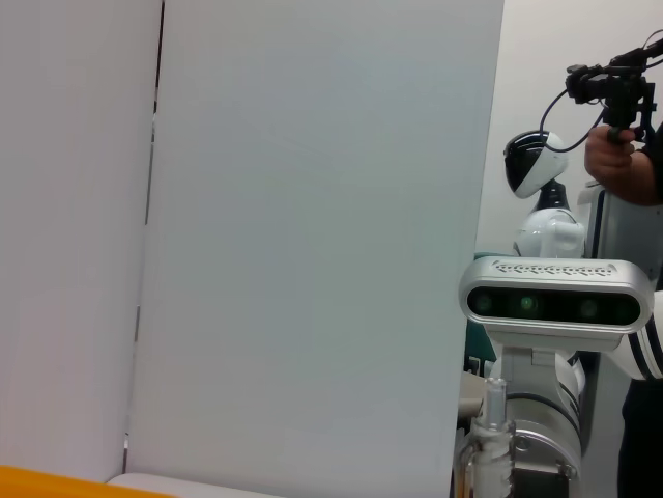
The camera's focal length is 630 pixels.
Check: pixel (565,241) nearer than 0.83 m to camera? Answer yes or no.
no
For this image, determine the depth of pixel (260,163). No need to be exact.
0.8 m
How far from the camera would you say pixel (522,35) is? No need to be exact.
2.2 m
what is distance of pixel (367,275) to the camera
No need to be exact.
0.7 m
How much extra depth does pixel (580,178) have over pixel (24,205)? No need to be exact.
1.6 m
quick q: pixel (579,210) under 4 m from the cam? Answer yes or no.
yes
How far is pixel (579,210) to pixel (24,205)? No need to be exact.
1.8 m
